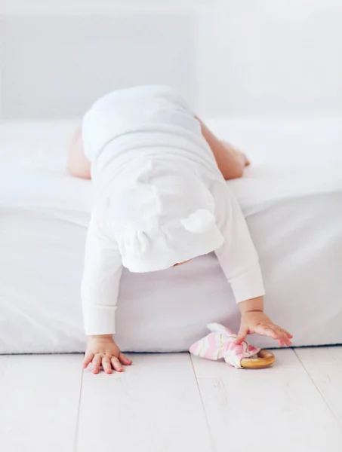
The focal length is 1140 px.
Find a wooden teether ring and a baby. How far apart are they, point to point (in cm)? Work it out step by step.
Wooden teether ring: at (259, 361), depth ≈ 213.7 cm
Baby: at (159, 208), depth ≈ 199.5 cm
Difference across the image ≈ 34.0 cm
Depth difference = 213.7 - 199.5 = 14.2 cm
Distance = √(difference across the image² + depth difference²) = √(34.0² + 14.2²) = 36.8 cm
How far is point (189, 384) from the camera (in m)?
2.069
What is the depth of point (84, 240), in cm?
221.6
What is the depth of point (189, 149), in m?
2.227
